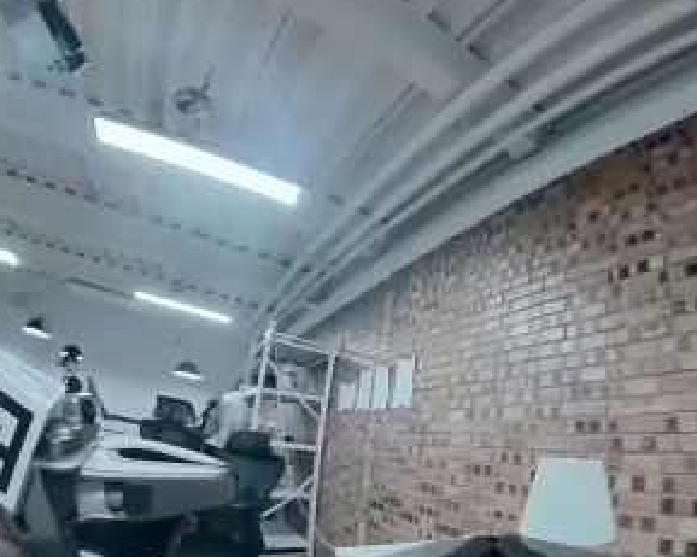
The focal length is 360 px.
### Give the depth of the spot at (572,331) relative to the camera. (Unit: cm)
114.5cm.

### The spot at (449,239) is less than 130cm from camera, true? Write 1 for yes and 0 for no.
0

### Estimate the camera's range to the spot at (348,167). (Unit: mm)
2822mm.

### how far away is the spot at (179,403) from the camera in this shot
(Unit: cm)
259.5cm.

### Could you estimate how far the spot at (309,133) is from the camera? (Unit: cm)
261.4cm.

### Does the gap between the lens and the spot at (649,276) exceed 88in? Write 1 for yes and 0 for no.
0

